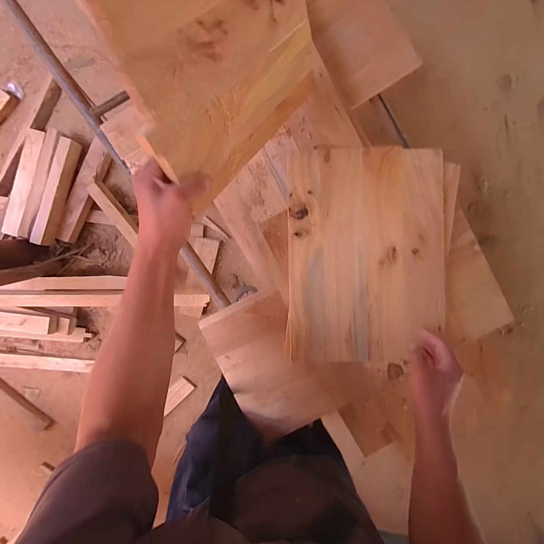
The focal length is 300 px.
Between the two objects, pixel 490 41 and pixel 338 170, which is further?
pixel 490 41

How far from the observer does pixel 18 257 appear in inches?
41.14

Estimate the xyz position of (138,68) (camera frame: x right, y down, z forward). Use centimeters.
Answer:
(-12.9, -19.8, 28.6)

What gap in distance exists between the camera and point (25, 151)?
107.8cm

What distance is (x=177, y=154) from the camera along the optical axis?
346 mm

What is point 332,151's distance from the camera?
56.3 cm

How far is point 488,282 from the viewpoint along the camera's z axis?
619 millimetres

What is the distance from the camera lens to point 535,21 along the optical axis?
1.17 m

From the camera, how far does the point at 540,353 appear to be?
4.746 ft

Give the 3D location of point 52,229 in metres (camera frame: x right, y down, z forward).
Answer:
(-0.817, -0.157, 1.100)

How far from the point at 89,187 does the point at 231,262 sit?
1.940 feet

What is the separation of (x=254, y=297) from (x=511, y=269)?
1362 mm

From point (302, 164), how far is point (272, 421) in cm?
52.4

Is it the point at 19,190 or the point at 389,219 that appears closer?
the point at 389,219

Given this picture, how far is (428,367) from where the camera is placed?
46.0 cm

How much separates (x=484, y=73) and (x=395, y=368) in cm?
128.4

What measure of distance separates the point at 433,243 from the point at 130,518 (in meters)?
0.59

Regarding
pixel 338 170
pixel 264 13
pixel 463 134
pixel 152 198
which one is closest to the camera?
pixel 152 198

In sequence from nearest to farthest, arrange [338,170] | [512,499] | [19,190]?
[338,170], [19,190], [512,499]

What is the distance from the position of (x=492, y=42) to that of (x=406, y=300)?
4.109ft

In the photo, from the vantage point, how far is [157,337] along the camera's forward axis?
0.36 metres

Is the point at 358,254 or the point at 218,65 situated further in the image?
the point at 358,254

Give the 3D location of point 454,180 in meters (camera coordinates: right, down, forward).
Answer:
(0.354, -0.179, 0.575)
